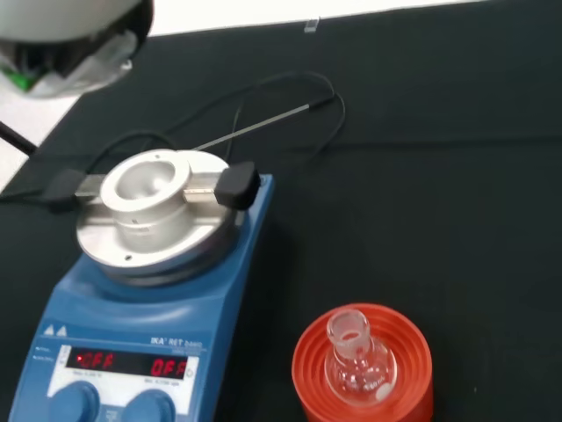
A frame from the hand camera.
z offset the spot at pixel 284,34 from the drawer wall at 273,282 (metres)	Not found
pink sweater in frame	No
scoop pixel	No scoop in view
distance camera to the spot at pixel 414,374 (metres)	0.359
